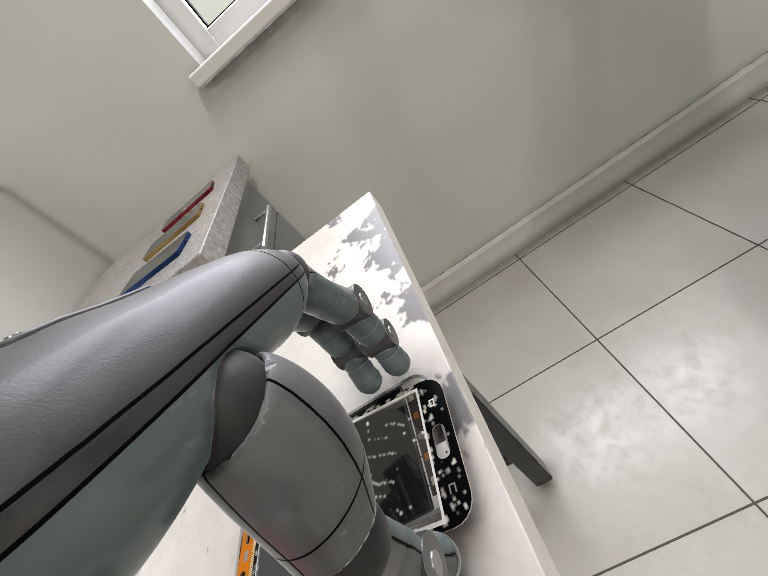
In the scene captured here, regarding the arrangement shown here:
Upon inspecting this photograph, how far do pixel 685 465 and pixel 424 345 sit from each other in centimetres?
77.8

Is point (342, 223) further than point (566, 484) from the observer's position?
No

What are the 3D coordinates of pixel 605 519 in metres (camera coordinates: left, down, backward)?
(-0.426, 0.446, -0.739)

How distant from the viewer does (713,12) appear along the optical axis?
1.02m

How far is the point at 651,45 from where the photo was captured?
1.04 meters

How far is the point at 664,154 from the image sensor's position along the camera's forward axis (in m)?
1.22

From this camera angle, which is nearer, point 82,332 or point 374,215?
point 82,332

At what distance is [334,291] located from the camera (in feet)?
0.55

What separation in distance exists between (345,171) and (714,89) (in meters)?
1.12

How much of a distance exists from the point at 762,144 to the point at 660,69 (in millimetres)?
340

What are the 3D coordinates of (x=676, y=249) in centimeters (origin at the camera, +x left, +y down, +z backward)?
(-76.2, -10.0, -100.0)

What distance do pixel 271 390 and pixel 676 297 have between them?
111.1cm

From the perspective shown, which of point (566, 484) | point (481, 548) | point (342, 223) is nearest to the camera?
point (481, 548)

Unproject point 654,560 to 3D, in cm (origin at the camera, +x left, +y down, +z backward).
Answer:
(-46.9, 47.3, -66.6)

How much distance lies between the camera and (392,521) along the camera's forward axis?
120 mm

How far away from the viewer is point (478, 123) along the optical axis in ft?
3.51

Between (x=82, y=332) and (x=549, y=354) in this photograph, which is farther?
(x=549, y=354)

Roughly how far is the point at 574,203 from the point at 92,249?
145.4 centimetres

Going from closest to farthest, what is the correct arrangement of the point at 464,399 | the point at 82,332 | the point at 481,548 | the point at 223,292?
the point at 82,332 < the point at 223,292 < the point at 481,548 < the point at 464,399

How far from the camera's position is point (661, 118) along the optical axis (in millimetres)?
1168

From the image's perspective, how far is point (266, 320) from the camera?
10.3 centimetres

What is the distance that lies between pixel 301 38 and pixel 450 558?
40.24 inches

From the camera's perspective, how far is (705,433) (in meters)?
0.73
